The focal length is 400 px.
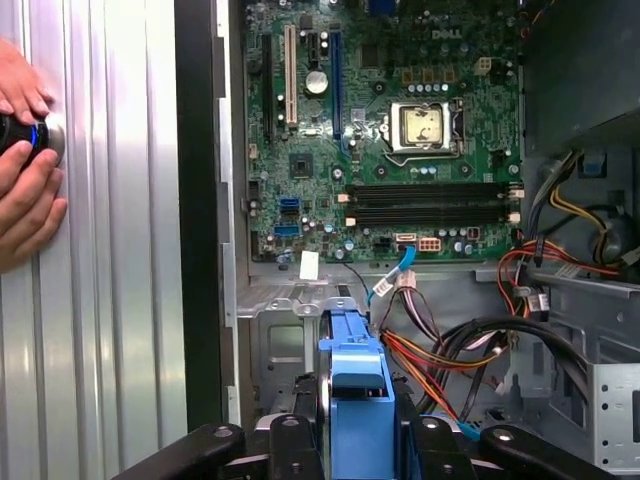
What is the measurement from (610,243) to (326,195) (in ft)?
0.867

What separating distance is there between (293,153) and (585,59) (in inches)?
9.14

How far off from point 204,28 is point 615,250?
0.382m

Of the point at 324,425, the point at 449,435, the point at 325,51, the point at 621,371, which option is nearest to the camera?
the point at 449,435

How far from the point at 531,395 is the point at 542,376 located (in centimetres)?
1.8

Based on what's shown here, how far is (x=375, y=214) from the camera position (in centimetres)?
35.2

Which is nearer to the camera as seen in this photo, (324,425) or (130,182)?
(324,425)

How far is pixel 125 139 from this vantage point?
379 mm

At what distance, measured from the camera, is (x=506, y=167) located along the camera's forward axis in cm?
35.4

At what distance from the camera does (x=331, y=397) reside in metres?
0.128

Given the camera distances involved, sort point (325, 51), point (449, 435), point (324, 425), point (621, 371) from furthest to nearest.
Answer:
1. point (325, 51)
2. point (621, 371)
3. point (324, 425)
4. point (449, 435)

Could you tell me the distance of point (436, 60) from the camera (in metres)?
0.353

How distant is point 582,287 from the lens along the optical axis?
0.265 metres

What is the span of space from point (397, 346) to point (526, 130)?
0.756ft

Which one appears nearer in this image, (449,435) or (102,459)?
(449,435)

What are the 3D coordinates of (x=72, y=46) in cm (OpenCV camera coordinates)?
(-23.9, -19.2, 37.8)

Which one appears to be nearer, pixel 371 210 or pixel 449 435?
pixel 449 435

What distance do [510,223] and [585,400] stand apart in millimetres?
161

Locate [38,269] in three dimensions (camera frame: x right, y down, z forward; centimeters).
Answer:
(-27.8, 2.4, 38.7)

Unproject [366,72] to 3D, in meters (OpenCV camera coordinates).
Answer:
(0.042, -0.156, 0.356)

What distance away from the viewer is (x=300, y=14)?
1.167 ft

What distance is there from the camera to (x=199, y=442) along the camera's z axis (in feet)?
0.322

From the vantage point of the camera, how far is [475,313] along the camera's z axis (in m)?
0.370
